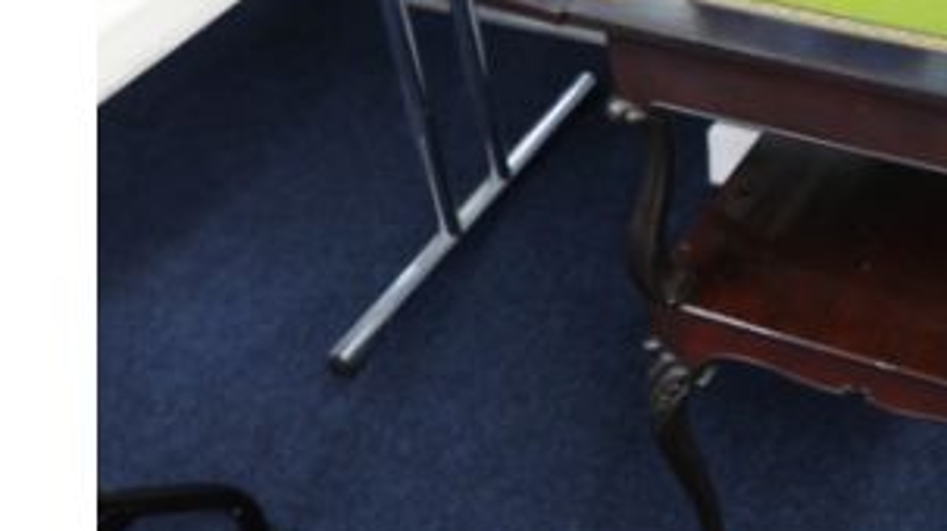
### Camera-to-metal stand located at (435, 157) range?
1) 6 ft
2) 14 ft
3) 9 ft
3

